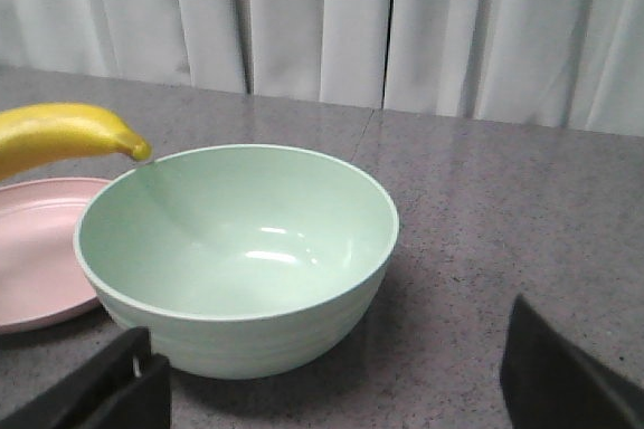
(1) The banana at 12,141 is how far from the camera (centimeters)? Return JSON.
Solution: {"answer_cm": 35.1}
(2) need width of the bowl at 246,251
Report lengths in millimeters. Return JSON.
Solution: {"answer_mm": 169}
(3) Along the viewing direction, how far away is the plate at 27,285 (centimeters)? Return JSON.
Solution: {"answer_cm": 42.2}
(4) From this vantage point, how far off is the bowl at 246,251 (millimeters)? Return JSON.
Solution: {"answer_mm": 437}
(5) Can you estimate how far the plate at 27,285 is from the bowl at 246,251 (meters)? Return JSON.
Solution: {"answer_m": 0.166}
